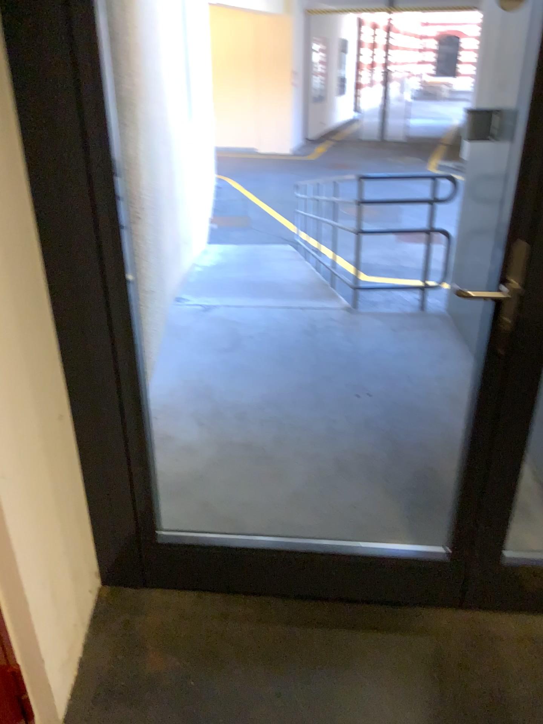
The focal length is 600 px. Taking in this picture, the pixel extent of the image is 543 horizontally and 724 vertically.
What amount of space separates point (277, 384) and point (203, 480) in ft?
2.77

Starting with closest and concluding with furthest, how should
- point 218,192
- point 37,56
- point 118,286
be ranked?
point 37,56
point 118,286
point 218,192

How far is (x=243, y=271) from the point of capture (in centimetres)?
383

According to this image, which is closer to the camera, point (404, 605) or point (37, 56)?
point (37, 56)

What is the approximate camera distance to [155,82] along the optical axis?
251cm

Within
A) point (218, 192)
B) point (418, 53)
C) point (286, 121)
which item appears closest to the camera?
point (286, 121)

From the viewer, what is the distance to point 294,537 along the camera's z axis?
205cm

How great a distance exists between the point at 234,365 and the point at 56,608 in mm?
1872

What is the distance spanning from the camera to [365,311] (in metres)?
3.94

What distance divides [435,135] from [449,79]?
30 centimetres

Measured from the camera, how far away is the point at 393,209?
3695mm

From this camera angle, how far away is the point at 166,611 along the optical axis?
6.08 ft

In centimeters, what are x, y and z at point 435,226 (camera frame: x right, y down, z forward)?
(102, -79, 371)

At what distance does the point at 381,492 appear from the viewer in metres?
2.34

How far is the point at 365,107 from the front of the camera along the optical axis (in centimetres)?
344

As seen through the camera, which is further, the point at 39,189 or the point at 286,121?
the point at 286,121

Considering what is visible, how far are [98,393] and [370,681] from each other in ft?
3.53

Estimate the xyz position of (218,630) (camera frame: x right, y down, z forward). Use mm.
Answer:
(-156, 820, 1783)

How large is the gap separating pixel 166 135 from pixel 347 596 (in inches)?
76.7

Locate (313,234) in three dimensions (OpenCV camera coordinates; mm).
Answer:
(275, -751, 3785)

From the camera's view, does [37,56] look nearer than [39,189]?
Yes

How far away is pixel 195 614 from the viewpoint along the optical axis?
6.04 ft

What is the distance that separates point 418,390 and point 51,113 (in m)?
2.22
